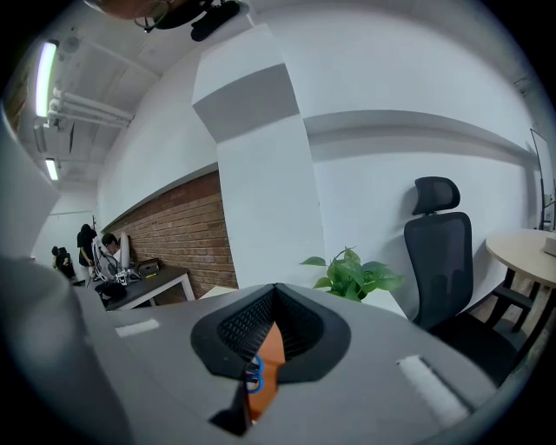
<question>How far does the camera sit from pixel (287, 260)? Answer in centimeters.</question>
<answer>That's 50.8 cm.</answer>
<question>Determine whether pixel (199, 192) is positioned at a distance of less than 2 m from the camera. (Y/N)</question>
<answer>Y</answer>
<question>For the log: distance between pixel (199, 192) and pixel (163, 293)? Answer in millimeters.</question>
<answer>About 1258 mm.</answer>
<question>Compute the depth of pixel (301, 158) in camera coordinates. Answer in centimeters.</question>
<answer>Looks like 45.5 cm.</answer>
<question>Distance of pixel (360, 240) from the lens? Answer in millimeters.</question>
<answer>The camera is 593 mm from pixel (360, 240).</answer>
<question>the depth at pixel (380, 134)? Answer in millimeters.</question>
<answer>503 mm from the camera.</answer>
